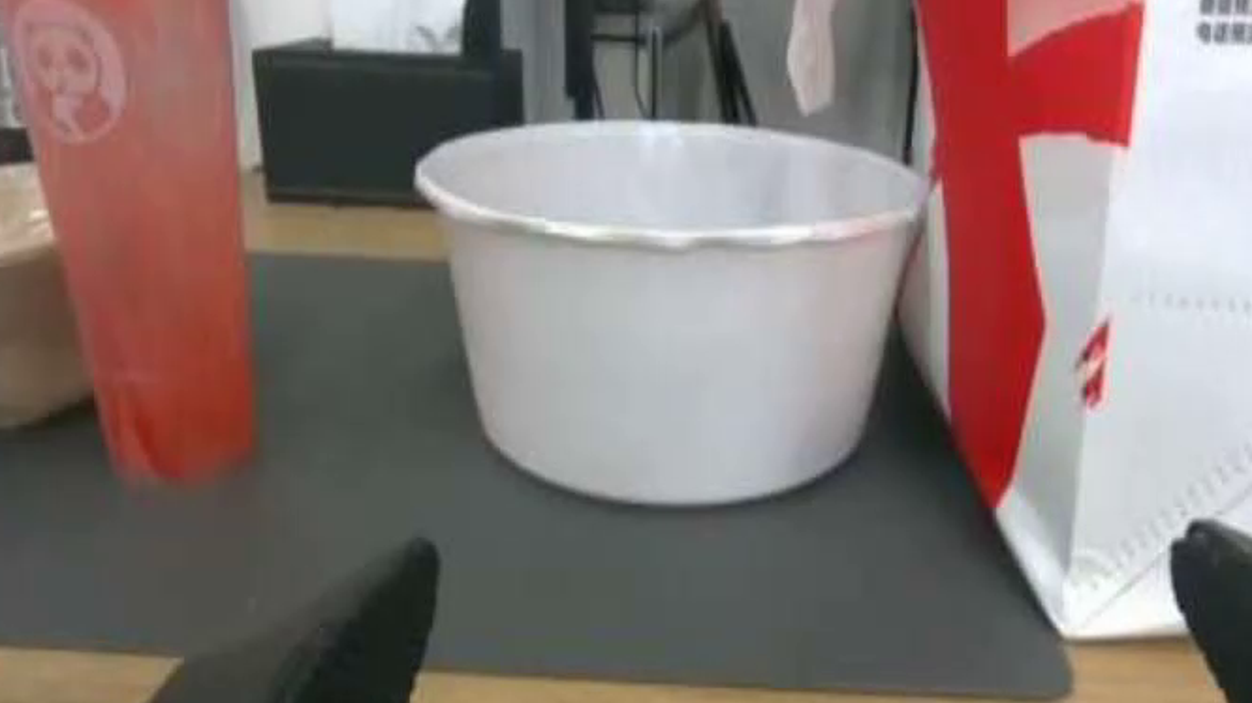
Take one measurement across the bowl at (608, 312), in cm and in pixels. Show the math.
Physical size ≈ 18.4 cm
Edges: (455, 308), (891, 320)
Size in the image = √((891 − 455)² + (320 − 308)²) = 436 px
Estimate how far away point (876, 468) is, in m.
0.414
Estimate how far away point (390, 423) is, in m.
0.433
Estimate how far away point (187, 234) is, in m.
0.351
